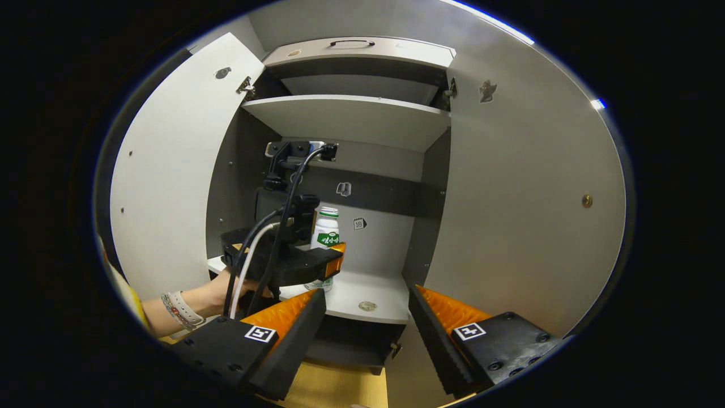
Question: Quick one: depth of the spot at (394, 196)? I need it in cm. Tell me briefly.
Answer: Somewhere near 49.8 centimetres.

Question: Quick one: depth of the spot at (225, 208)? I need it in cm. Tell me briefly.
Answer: Somewhere near 35.0 centimetres.

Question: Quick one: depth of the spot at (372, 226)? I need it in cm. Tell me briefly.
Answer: Somewhere near 50.1 centimetres.

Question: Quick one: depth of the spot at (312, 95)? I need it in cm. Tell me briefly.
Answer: Somewhere near 30.1 centimetres.

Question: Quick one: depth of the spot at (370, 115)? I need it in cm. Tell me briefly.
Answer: Somewhere near 34.6 centimetres.

